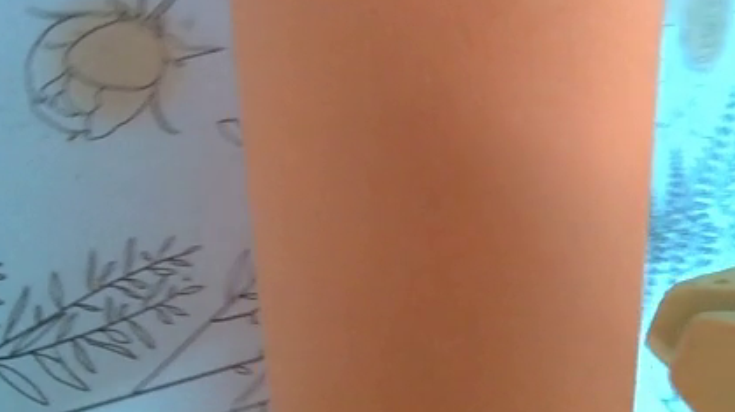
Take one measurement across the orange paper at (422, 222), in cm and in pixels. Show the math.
Real size ≈ 2.9 cm
Endpoints: (255, 222), (644, 222)
Apparent size = 644 - 255 = 389 px
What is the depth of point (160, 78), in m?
0.10
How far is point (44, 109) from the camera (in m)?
0.09
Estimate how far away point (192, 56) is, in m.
0.10
